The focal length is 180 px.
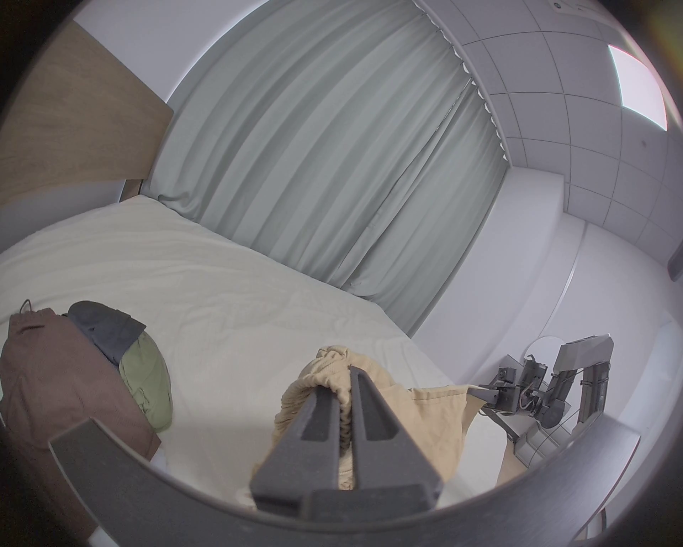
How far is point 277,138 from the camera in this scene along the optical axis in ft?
2.838

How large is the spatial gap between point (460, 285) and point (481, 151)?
59.86 inches

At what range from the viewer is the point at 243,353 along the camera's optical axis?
15.16 inches

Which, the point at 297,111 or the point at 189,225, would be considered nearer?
the point at 189,225

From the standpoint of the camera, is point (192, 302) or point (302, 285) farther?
point (302, 285)

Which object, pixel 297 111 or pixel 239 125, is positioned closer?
pixel 239 125

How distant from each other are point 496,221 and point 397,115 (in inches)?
68.58

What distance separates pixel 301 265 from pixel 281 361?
0.889m

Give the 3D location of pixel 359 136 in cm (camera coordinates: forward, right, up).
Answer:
(101.7, 11.4, 88.7)

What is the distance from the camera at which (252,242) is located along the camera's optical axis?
107.2 centimetres

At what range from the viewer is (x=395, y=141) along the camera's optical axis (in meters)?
1.126

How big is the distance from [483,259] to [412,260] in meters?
0.995

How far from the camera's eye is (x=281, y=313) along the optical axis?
2.112 feet

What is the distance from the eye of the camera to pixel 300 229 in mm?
1168

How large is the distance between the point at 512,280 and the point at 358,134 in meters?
2.055

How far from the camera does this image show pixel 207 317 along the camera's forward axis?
1.308 ft

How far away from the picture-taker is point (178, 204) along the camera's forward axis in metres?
0.765

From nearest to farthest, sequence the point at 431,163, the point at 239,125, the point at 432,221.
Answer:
the point at 239,125, the point at 431,163, the point at 432,221

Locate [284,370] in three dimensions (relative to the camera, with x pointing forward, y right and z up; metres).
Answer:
(0.414, -0.141, -0.240)

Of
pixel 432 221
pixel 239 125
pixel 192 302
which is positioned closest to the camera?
pixel 192 302

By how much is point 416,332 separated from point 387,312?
0.622m

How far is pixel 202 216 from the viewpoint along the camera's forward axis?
2.853 feet

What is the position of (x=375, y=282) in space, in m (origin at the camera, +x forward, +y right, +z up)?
(1.573, 0.296, -0.077)
